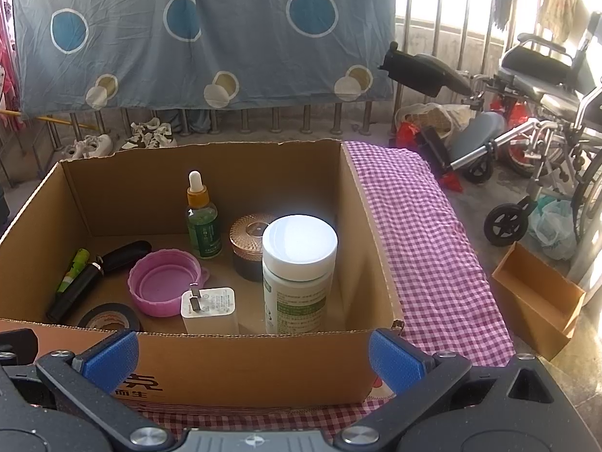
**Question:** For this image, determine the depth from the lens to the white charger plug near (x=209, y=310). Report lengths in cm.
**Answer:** The white charger plug near (x=209, y=310) sits about 26.9 centimetres away.

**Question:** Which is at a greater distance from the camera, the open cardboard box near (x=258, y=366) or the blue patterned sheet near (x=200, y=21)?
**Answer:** The blue patterned sheet is the farther one.

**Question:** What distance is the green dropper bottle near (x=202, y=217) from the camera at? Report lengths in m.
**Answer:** Depth: 0.344 metres.

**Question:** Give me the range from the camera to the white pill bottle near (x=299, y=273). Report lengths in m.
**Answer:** The white pill bottle near (x=299, y=273) sits about 0.227 metres away.

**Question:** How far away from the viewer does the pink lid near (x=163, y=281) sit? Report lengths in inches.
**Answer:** It's 13.5 inches away.

